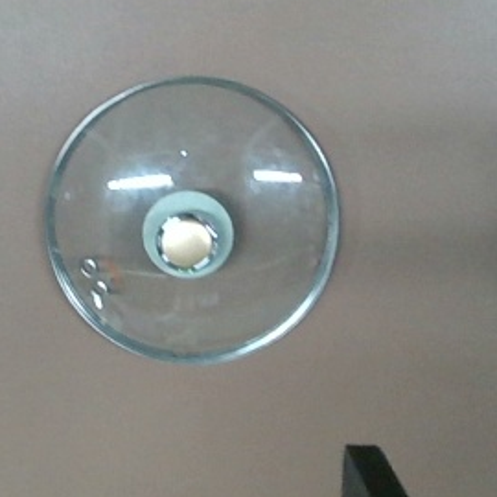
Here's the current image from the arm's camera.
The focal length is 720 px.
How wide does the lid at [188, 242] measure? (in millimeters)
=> 241 mm
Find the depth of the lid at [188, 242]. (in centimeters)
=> 52.4 cm
